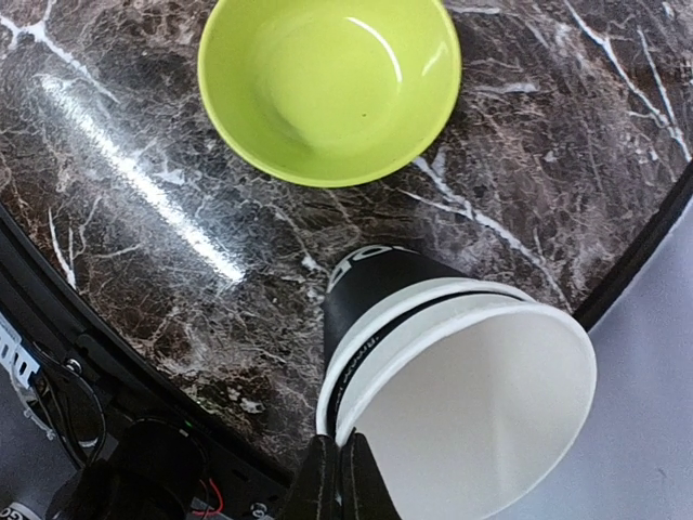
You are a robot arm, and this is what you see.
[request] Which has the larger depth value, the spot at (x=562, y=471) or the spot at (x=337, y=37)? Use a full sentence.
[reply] Depth comparison of the spot at (x=562, y=471) and the spot at (x=337, y=37): the farther is the spot at (x=562, y=471).
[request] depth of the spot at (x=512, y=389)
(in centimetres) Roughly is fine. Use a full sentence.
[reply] The distance between the lens and the spot at (x=512, y=389) is 12 cm.
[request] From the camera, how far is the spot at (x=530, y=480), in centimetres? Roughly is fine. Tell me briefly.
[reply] The depth of the spot at (x=530, y=480) is 11 cm.
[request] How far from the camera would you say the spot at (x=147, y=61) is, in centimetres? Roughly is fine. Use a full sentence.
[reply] In camera coordinates, the spot at (x=147, y=61) has a depth of 18 cm.
